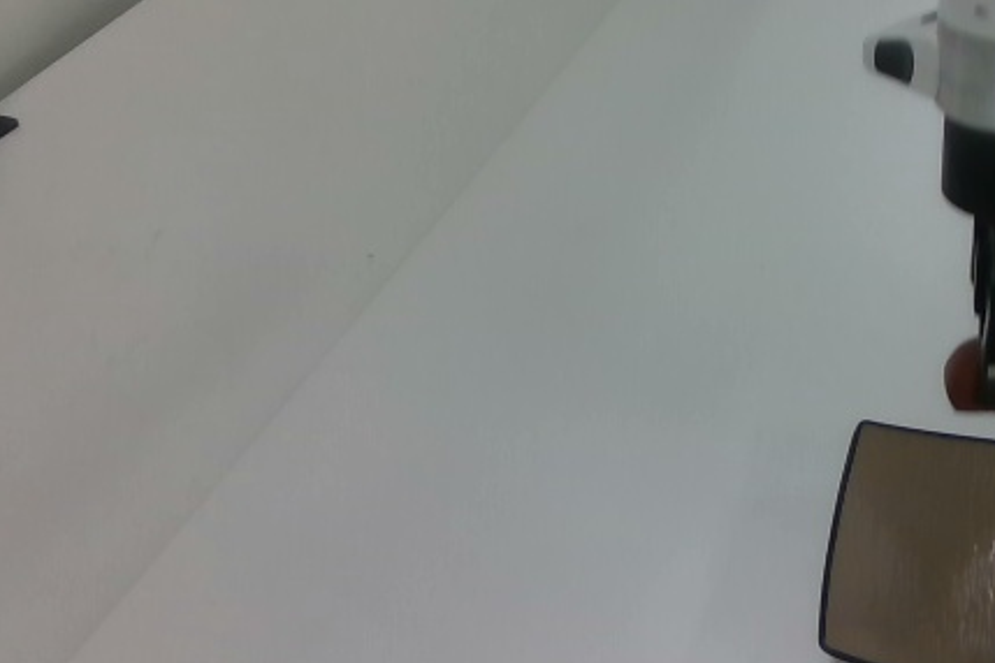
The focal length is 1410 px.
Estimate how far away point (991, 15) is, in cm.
68.2
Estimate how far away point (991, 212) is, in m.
0.737
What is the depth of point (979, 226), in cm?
78.9
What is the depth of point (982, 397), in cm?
81.1
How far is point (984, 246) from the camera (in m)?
0.767
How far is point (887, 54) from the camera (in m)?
0.762
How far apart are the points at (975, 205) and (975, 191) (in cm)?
0.8
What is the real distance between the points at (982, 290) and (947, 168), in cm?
7.3
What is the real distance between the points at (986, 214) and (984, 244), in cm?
3.3
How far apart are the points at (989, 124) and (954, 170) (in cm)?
4.4
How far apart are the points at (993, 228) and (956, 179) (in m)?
0.033
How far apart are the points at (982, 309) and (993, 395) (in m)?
0.055
